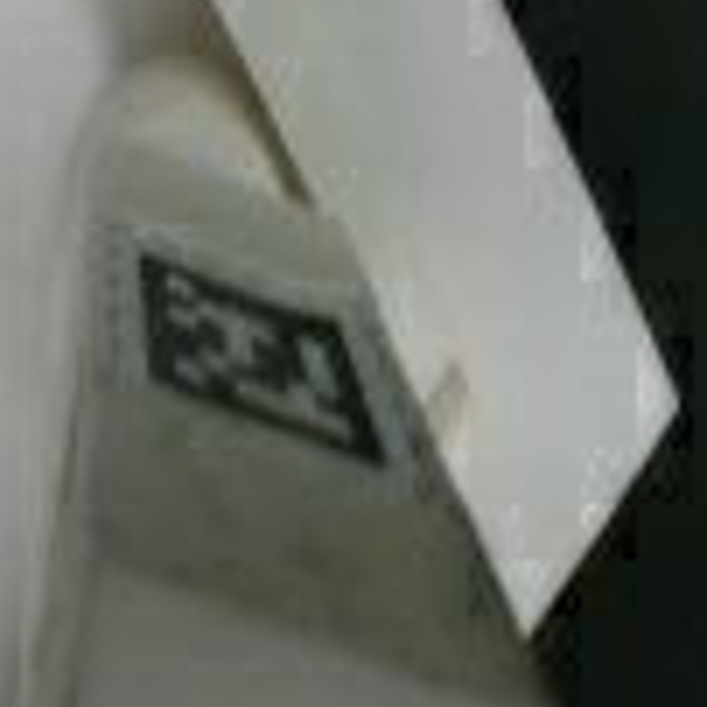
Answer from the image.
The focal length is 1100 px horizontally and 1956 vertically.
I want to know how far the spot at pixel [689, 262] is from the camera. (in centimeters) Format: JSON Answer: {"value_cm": 18.2}
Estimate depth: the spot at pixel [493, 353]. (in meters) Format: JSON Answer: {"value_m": 0.148}
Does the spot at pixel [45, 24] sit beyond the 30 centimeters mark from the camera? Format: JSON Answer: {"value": false}
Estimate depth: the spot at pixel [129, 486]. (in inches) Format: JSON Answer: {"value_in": 2.8}
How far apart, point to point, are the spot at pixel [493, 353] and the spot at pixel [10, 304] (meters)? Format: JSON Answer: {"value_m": 0.069}
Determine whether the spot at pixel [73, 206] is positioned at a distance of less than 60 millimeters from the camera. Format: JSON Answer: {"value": false}
